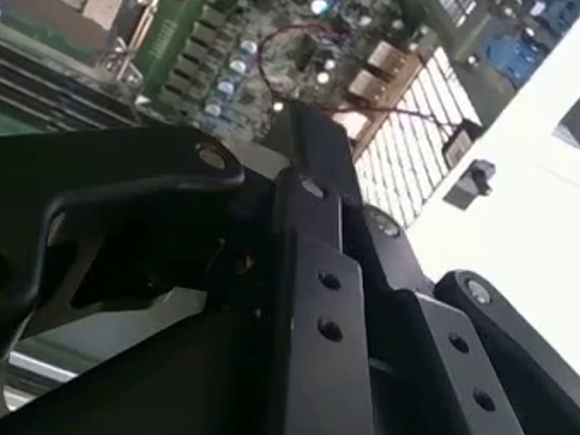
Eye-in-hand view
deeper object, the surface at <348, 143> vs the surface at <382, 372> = surface at <348, 143>
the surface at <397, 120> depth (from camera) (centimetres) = 30.9
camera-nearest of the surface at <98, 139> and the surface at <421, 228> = surface at <98, 139>
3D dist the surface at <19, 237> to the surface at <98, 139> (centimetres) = 2.6
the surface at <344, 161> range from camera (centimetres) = 13.7
